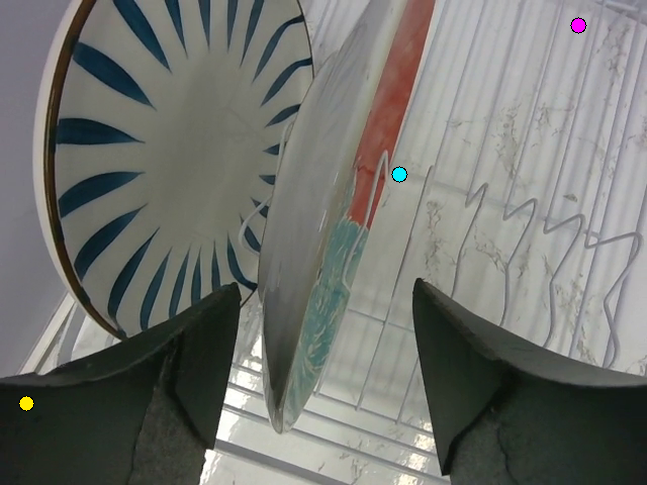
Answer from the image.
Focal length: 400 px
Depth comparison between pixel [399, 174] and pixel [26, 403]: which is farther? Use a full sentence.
For pixel [399, 174] versus pixel [26, 403], the deeper object is pixel [399, 174].
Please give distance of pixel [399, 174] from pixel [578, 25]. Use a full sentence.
A string stretched from pixel [399, 174] to pixel [578, 25] would measure 0.208m.
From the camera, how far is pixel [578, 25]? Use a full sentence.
The image puts pixel [578, 25] at a depth of 0.337m.
